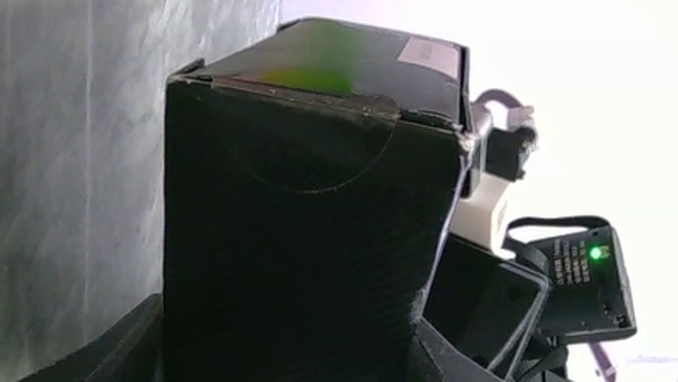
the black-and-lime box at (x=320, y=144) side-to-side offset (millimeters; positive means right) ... 8
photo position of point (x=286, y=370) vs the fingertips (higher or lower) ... lower
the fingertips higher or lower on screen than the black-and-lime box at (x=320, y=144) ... lower
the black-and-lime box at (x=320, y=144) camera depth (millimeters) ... 97
